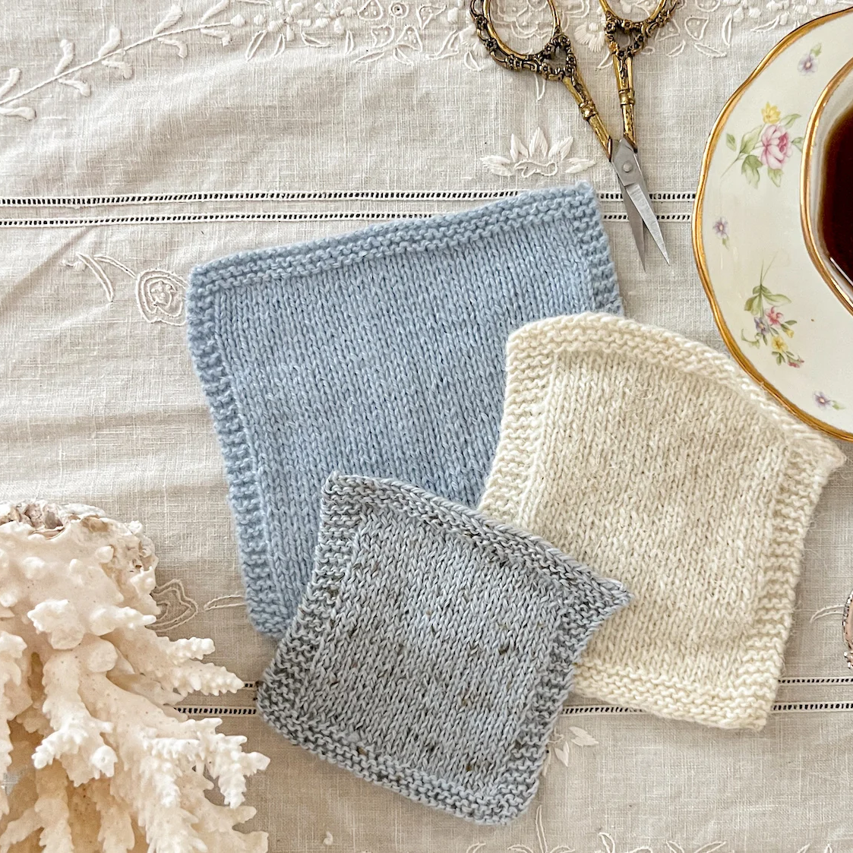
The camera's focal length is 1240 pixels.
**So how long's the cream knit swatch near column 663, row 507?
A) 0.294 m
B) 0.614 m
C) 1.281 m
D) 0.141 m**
D

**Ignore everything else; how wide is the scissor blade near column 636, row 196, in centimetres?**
0.7 cm

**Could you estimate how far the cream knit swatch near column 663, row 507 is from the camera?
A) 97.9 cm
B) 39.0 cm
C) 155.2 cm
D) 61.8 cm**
B

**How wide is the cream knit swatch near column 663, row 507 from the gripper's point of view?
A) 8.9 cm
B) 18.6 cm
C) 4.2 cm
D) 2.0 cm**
A

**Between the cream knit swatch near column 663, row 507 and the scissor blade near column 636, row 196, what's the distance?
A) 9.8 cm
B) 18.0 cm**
A

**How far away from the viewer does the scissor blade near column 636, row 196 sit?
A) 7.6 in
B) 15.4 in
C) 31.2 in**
B

